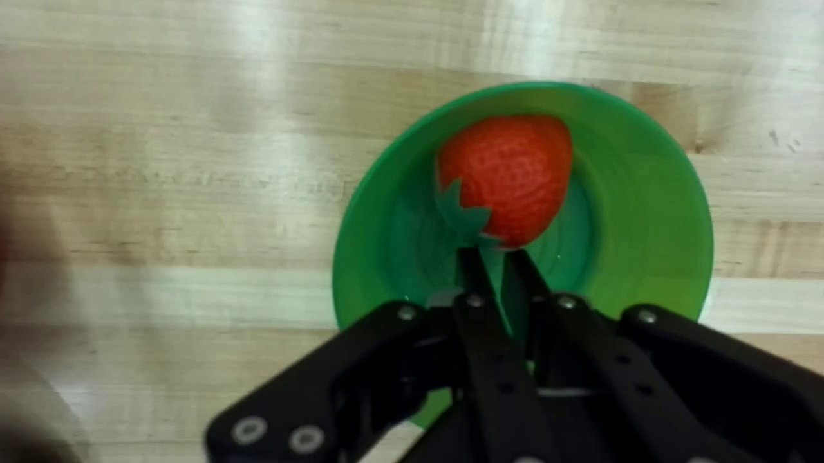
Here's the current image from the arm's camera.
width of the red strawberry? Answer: Around 4.0 cm.
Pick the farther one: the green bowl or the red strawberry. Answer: The green bowl.
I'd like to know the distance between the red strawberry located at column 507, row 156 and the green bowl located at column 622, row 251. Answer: Around 7.0 cm.
